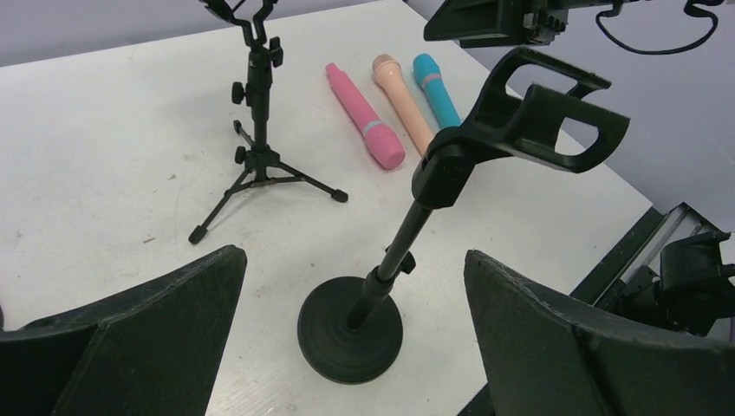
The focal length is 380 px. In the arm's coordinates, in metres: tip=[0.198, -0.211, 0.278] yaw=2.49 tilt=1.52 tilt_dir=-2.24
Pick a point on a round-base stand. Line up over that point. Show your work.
Round-base stand: at (350, 355)
Where the gripper would land: (294, 390)
Offset right in the image: about 0.052 m
Offset up in the image: about 0.032 m
Image right, in the arm's axes = (cos(yaw), sin(yaw)) = (cos(2.49), sin(2.49)) = (-0.795, 0.606)
Image up, in the arm's axes = (-sin(yaw), cos(yaw)) = (-0.606, -0.795)
Move = offset right * image right + offset up * image up = 0.052 * (-0.795, 0.606) + 0.032 * (-0.606, -0.795) = (-0.061, 0.006) m
New position = tip + move = (0.198, -0.211) + (-0.061, 0.006) = (0.137, -0.205) m
Distance to move = sqrt((-0.061)^2 + 0.006^2) = 0.061 m
Already lined up (within 0.02 m)? 0.061 >= 0.02, so no
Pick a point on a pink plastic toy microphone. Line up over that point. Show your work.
Pink plastic toy microphone: at (384, 145)
Where the gripper would land: (294, 390)
Offset right in the image: about 0.086 m
Offset up in the image: about 0.319 m
Image right, in the arm's axes = (cos(yaw), sin(yaw)) = (cos(2.49), sin(2.49)) = (-0.795, 0.606)
Image up, in the arm's axes = (-sin(yaw), cos(yaw)) = (-0.606, -0.795)
Move = offset right * image right + offset up * image up = 0.086 * (-0.795, 0.606) + 0.319 * (-0.606, -0.795) = (-0.262, -0.201) m
New position = tip + move = (0.198, -0.211) + (-0.262, -0.201) = (-0.064, -0.412) m
Distance to move = sqrt((-0.262)^2 + (-0.201)^2) = 0.330 m
Already lined up (within 0.02 m)? 0.330 >= 0.02, so no
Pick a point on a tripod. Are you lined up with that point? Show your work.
Tripod: at (261, 158)
Where the gripper would land: (294, 390)
Offset right in the image: about -0.073 m
Offset up in the image: about 0.235 m
Image right, in the arm's axes = (cos(yaw), sin(yaw)) = (cos(2.49), sin(2.49)) = (-0.795, 0.606)
Image up, in the arm's axes = (-sin(yaw), cos(yaw)) = (-0.606, -0.795)
Move = offset right * image right + offset up * image up = -0.073 * (-0.795, 0.606) + 0.235 * (-0.606, -0.795) = (-0.084, -0.231) m
New position = tip + move = (0.198, -0.211) + (-0.084, -0.231) = (0.114, -0.442) m
Distance to move = sqrt((-0.084)^2 + (-0.231)^2) = 0.246 m
Lined up (within 0.02 m)? 0.246 >= 0.02, so no
